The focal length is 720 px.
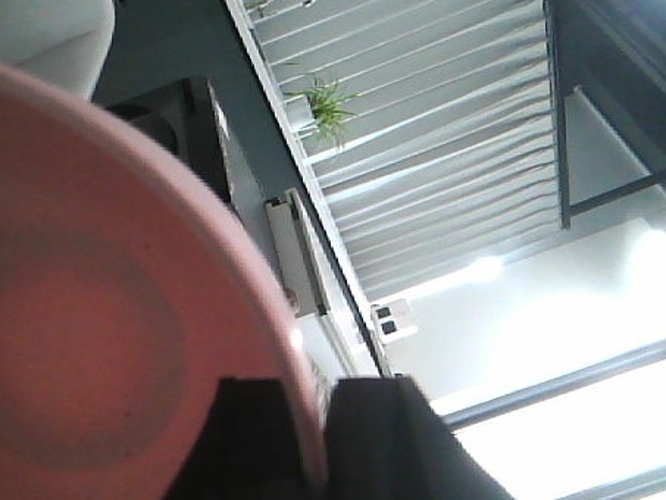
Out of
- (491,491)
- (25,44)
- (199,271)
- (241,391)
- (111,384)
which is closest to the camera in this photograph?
(491,491)

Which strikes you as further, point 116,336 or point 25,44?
point 25,44

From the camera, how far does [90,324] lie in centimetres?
16.2

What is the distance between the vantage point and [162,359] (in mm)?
160

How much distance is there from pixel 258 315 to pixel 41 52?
1036 millimetres

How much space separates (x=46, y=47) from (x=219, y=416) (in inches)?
40.98

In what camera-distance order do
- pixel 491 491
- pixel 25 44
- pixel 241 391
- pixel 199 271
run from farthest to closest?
pixel 25 44
pixel 199 271
pixel 241 391
pixel 491 491

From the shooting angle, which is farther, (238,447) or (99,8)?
(99,8)

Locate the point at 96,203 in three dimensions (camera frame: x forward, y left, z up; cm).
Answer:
(14.3, 4.7, 0.9)

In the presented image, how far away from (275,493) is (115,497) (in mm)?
91

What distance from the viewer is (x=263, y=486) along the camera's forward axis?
0.296 feet

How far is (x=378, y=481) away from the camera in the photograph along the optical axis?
0.09m

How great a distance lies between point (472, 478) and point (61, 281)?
10.7cm

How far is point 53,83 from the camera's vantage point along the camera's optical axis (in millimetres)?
1019

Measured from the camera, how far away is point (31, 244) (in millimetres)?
155

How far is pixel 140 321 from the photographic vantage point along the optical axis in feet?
0.52

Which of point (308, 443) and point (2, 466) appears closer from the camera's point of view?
point (308, 443)

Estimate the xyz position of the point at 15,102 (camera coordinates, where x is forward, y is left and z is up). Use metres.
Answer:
(0.121, 0.054, 0.025)

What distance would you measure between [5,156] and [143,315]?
0.04m

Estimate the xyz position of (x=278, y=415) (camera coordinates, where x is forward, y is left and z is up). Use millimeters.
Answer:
(104, 8, -24)

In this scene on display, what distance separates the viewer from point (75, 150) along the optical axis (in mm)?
130

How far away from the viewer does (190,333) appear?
155 millimetres

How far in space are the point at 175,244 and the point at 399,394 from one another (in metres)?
0.06
